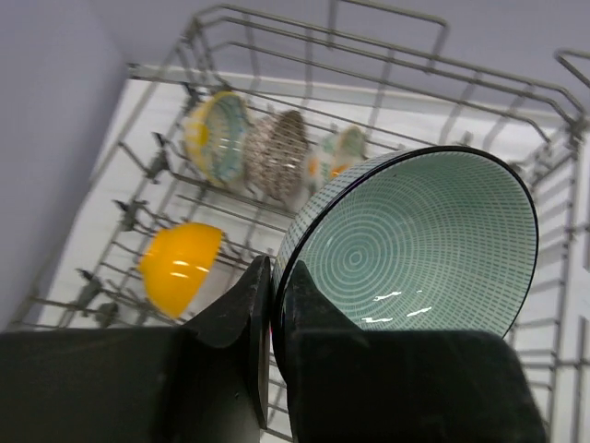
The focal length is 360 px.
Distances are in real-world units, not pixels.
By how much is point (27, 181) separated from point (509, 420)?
0.593 metres

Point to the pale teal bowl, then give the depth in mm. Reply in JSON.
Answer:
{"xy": [415, 249], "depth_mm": 171}

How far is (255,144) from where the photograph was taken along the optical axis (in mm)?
422

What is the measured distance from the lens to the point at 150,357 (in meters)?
0.033

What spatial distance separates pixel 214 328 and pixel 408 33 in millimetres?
510

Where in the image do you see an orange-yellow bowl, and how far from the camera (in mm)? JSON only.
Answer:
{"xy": [180, 268], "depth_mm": 354}

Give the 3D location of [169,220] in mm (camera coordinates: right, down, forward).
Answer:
(-179, -9, 502)

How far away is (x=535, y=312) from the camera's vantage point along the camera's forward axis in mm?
479

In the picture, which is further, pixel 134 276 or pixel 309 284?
pixel 134 276

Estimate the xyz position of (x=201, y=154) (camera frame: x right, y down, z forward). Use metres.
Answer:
(-0.116, -0.087, 0.435)

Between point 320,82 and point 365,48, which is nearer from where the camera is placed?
point 365,48

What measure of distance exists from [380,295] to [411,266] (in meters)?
0.021

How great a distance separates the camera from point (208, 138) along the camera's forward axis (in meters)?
0.506

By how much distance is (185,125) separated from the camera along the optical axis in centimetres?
44.5

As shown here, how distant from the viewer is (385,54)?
1.631ft

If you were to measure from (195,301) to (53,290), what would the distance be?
0.708 feet

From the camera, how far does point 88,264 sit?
20.01 inches

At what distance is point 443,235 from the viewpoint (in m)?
0.165

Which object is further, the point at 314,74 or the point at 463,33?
the point at 314,74
